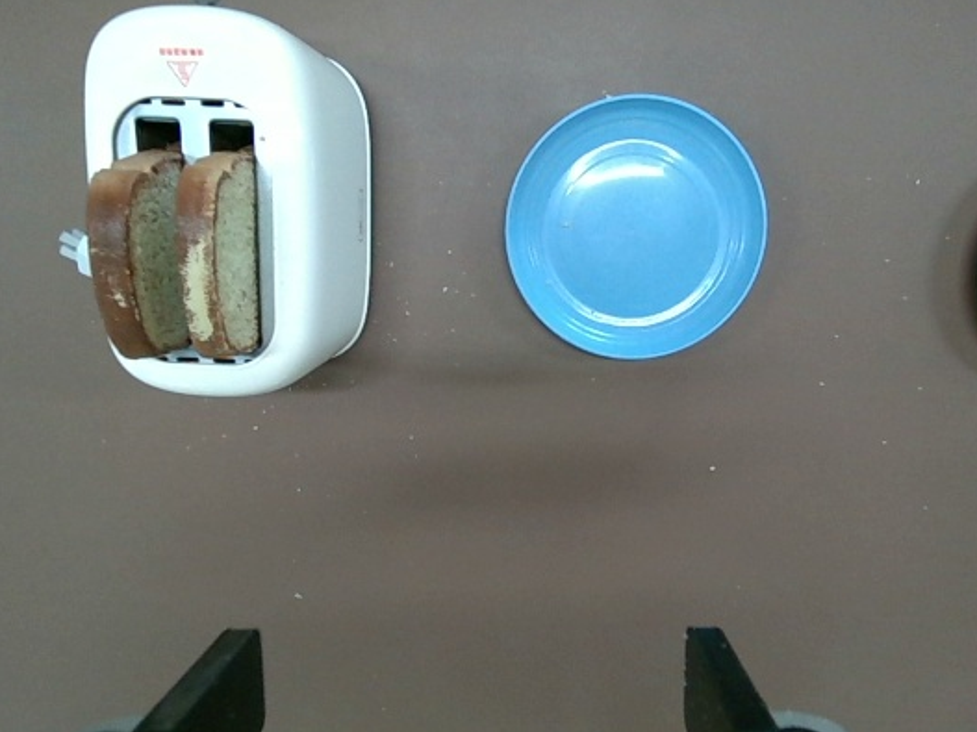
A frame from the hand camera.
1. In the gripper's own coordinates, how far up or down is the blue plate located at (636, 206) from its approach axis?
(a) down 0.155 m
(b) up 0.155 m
b
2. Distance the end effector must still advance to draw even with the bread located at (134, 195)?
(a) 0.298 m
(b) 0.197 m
b
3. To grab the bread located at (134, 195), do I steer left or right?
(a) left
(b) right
a
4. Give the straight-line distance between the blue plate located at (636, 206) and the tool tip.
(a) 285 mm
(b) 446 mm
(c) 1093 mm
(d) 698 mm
b
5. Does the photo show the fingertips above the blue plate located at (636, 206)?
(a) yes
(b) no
b
